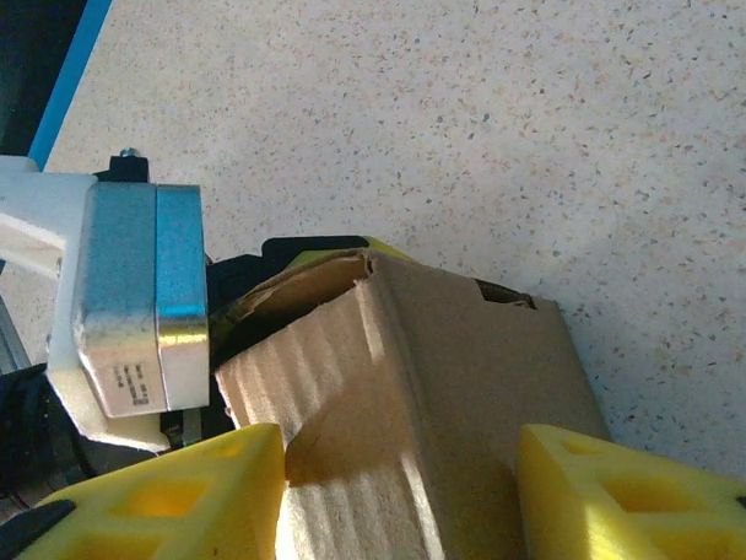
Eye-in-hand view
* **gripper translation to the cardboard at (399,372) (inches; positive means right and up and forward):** +0.0, +0.8, -0.1
